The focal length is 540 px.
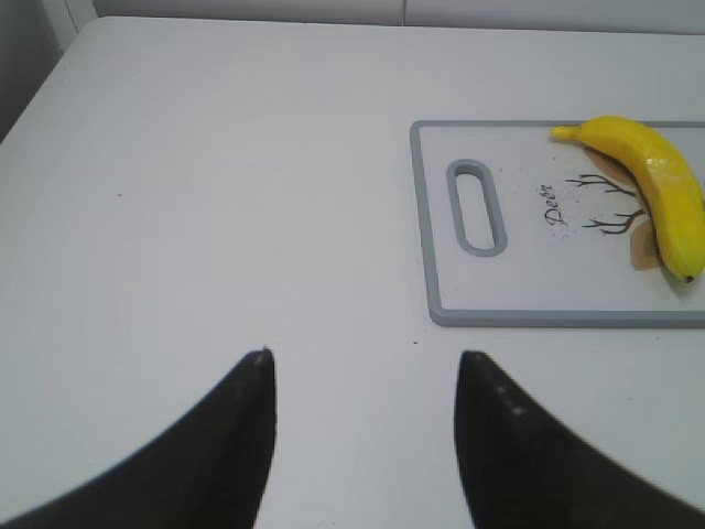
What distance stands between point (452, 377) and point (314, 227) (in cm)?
16.6

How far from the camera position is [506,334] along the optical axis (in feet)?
1.268

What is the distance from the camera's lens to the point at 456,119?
1.766 feet

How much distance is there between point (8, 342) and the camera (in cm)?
37.6

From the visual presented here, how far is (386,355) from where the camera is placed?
373mm

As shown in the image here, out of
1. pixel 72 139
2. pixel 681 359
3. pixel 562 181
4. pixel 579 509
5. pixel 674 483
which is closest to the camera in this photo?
pixel 579 509

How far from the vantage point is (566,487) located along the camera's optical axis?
0.228 ft

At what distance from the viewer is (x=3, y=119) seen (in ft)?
2.023

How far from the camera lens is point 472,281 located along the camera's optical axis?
408 mm

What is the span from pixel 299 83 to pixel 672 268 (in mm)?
391

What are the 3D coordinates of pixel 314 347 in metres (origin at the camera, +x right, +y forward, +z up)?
(-0.029, 0.376, -0.069)

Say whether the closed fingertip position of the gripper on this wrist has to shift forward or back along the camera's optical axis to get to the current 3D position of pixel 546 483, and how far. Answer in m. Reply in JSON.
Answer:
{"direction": "back", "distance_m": 0.049}

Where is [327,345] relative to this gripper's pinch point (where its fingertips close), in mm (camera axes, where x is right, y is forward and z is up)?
(-22, 258, -35)

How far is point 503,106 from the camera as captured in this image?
0.554 m

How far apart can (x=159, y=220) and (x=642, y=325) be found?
1.253 feet

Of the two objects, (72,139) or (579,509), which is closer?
(579,509)

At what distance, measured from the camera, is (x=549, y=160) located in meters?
0.493

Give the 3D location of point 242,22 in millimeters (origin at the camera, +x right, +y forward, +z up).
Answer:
(-135, 654, 272)

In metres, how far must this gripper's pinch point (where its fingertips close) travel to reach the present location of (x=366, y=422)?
0.236

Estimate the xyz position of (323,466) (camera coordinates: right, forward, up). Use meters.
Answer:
(-0.019, 0.325, -0.130)

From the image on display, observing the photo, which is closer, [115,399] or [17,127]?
[115,399]

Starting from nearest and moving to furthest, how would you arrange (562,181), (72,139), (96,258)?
1. (96,258)
2. (562,181)
3. (72,139)

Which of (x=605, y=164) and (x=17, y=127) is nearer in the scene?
(x=605, y=164)

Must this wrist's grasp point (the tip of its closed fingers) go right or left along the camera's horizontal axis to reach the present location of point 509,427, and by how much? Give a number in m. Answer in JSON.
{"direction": "right", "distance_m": 0.022}

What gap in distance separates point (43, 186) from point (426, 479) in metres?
0.397

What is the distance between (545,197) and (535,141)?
74 mm
